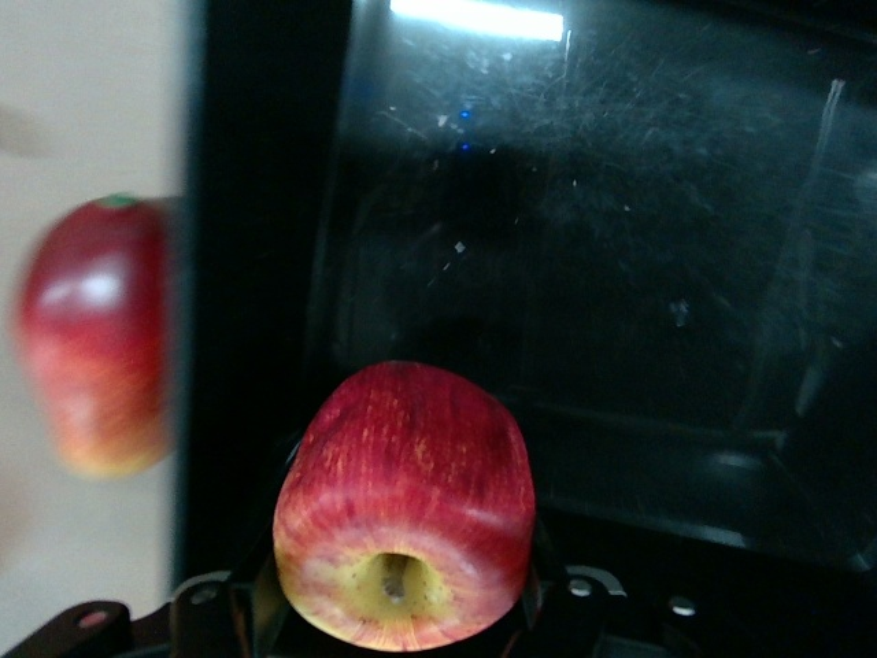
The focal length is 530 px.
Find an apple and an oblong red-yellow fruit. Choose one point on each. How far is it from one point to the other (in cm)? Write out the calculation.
Apple: at (403, 514), depth ≈ 11.3 cm
Oblong red-yellow fruit: at (96, 337), depth ≈ 18.0 cm
Gap across the image ≈ 11.6 cm
Depth gap = 18.0 - 11.3 = 6.7 cm
Straight-line distance = √(gap across the image² + depth gap²) = √(11.6² + 6.7²) = 13.4 cm
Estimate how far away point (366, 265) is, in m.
0.220
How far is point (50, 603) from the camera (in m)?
0.323
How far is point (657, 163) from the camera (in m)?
0.197
